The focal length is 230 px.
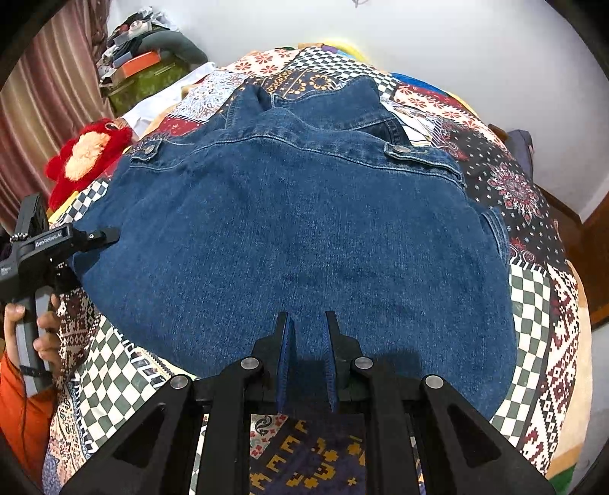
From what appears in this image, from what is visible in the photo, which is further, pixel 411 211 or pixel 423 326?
pixel 411 211

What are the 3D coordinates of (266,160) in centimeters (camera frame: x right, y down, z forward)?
(-3.1, -7.4, 16.9)

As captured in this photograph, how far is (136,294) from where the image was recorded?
14.0cm

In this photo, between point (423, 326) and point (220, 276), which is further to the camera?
point (220, 276)

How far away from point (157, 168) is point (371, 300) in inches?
10.44

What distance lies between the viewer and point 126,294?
141mm

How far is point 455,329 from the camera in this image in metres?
0.112

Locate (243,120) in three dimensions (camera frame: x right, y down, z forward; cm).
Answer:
(-7.0, -14.7, 21.7)

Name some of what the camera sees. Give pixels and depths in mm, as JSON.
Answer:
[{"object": "denim jacket", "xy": [297, 229], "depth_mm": 149}]

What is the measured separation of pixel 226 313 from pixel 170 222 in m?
0.095

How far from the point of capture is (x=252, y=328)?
0.125m

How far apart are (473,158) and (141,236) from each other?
399 millimetres

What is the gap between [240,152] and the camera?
0.172 m

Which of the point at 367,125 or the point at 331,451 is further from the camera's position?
the point at 367,125

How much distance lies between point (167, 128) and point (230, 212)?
1.219 ft

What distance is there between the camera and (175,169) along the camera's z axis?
197 mm

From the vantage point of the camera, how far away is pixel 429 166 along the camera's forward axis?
173mm

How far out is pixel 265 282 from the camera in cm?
13.6
